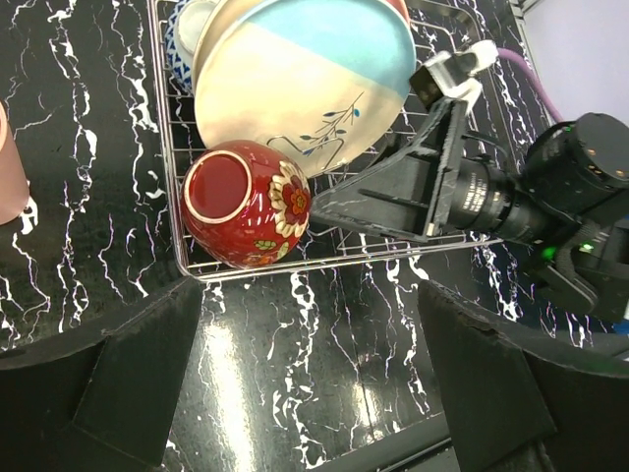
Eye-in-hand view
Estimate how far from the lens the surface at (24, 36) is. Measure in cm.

approximately 36.9 centimetres

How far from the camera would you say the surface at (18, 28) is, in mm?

approximately 368 millimetres

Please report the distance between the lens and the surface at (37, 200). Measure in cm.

approximately 34.3 centimetres

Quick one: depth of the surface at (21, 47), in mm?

approximately 365 millimetres

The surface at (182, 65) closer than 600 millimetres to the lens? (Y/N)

Y

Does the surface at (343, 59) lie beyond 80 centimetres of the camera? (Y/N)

N

